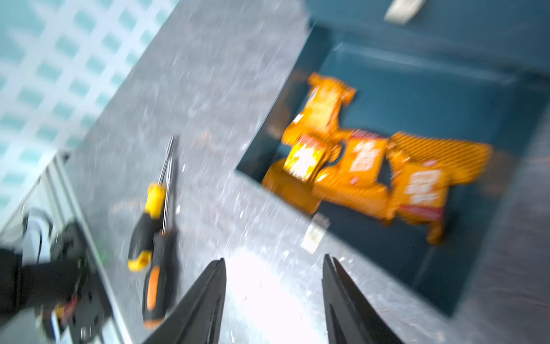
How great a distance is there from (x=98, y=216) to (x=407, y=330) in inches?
18.47

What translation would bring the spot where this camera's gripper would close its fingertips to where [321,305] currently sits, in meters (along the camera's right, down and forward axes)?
(0.050, 0.077, 0.094)

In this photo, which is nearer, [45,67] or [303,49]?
[303,49]

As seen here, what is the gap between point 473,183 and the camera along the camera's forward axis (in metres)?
0.165

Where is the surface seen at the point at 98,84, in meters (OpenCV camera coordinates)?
(-0.410, -0.181, 0.458)

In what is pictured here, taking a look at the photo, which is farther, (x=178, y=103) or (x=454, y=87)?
(x=178, y=103)

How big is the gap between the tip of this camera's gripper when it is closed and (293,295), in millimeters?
131

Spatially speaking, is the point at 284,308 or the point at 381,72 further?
the point at 381,72

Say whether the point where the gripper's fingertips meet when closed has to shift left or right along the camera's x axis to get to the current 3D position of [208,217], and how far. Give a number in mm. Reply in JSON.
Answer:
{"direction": "left", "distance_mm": 85}

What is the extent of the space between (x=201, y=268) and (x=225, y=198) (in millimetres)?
87

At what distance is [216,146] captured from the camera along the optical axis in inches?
11.43

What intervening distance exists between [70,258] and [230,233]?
28.4 centimetres

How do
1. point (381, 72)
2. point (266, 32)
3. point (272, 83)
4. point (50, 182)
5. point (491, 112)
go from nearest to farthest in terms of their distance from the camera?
point (491, 112)
point (381, 72)
point (272, 83)
point (266, 32)
point (50, 182)

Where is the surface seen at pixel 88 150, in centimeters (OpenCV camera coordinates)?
(-39.6, -3.3, 41.8)

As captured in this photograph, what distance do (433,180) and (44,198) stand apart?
0.707m

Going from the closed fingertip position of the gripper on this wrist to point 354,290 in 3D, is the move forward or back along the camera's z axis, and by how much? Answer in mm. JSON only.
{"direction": "back", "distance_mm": 21}

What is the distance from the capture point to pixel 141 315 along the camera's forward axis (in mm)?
263

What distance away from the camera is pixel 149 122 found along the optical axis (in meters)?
0.363

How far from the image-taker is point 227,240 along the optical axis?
0.797 ft

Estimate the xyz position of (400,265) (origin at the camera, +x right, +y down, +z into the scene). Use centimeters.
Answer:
(11.8, 8.4, 17.5)

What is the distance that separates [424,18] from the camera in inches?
4.90

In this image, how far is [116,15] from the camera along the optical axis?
42.0cm

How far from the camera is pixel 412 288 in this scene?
165mm

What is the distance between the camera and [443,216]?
0.549 feet

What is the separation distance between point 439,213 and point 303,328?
159mm

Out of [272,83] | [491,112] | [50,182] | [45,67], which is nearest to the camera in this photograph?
[491,112]

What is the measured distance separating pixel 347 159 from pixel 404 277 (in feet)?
0.361
